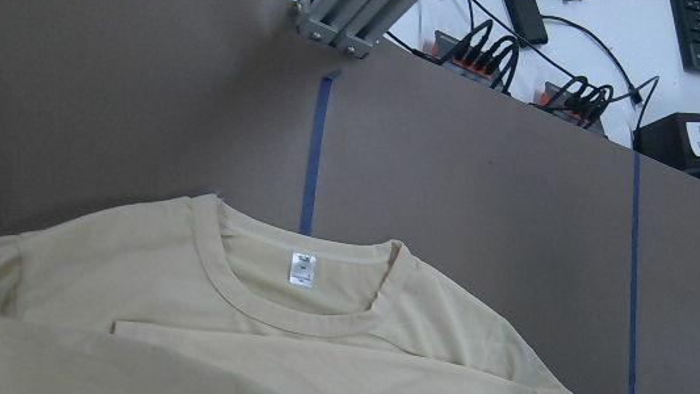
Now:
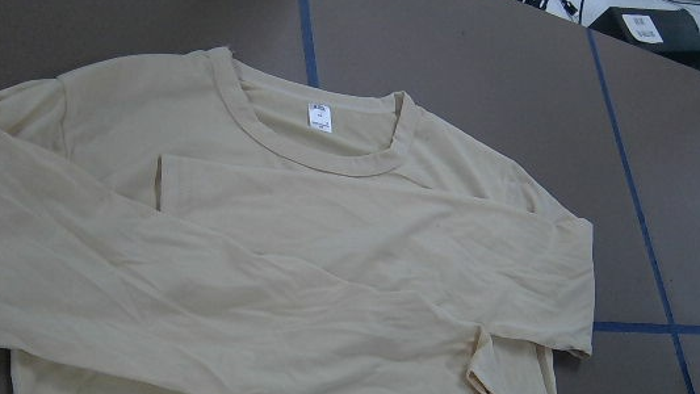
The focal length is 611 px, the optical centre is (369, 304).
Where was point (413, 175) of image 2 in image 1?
[389, 335]
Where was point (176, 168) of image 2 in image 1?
[131, 335]
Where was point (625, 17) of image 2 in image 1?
[689, 126]
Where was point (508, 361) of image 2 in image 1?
out of view
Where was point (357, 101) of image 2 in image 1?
[348, 249]
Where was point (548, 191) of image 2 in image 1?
[535, 350]
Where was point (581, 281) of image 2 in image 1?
out of view
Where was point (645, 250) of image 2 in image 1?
out of view
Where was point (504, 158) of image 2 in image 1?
[496, 316]
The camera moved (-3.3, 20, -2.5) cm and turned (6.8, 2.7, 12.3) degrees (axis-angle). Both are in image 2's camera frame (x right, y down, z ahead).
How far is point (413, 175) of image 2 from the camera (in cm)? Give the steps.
Same point in image 1: (389, 335)
Lens distortion: small
With the camera's turn undone = (389, 335) rotated by (-6.8, -2.7, -12.3) degrees = (375, 406)
Disparity in y = 406 - 175 = 231 px
Pixels from centre = 406 - 304 = 102 px
Depth = (focal length * move down - pixels from centre * move ahead) / disparity = (611 * 20 - 102 * (-2.5)) / 231 = (12220 - (-255)) / 231 = 12475 / 231 = 54.0 cm
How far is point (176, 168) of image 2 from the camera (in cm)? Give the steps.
Same point in image 1: (131, 335)
Lens distortion: small
With the camera's turn undone = (131, 335) rotated by (-6.8, -2.7, -12.3) degrees = (113, 465)
Disparity in y = 465 - 168 = 297 px
Pixels from centre = 465 - 304 = 161 px
Depth = (focal length * move down - pixels from centre * move ahead) / disparity = (611 * 20 - 161 * (-2.5)) / 297 = (12220 - (-402.5)) / 297 = 12622.5 / 297 = 42.5 cm
